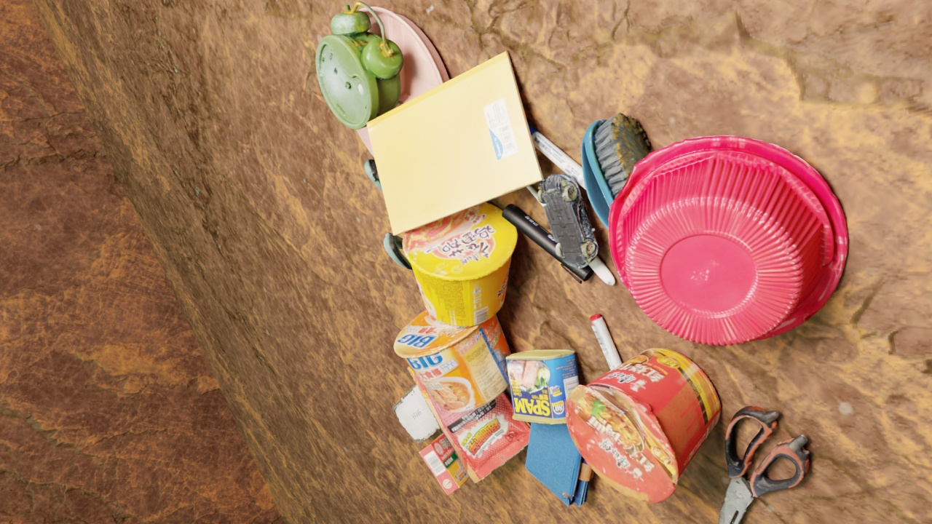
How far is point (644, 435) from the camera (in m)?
0.65
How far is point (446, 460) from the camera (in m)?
1.04
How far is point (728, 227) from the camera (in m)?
0.52
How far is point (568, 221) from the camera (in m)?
0.69
